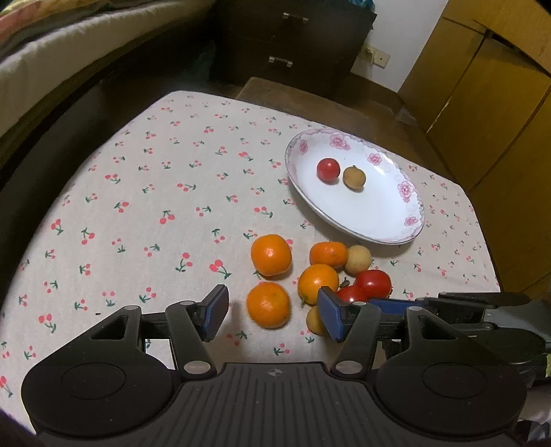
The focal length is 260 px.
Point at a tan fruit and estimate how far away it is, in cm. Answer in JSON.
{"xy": [360, 260], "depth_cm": 23.1}
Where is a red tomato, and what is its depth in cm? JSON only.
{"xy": [328, 170], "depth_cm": 29.1}
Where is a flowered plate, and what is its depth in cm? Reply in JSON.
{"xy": [385, 213], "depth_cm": 30.6}
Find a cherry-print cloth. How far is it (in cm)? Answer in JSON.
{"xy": [159, 219], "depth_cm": 21.9}
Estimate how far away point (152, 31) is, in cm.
33.6
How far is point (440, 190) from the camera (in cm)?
39.5
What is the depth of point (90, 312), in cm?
15.4
